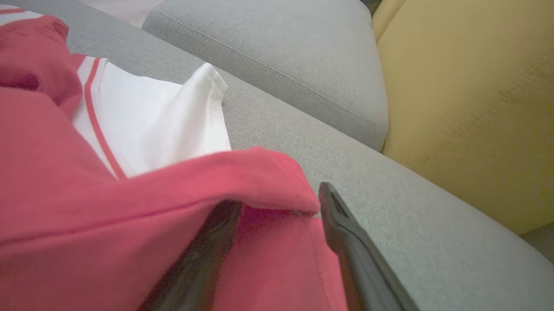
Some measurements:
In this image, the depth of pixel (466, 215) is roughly twenty-four centimetres.
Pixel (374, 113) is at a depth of forty-three centimetres.
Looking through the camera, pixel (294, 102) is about forty-one centimetres away.
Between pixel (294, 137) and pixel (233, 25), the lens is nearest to pixel (294, 137).
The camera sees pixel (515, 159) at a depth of thirty-one centimetres.
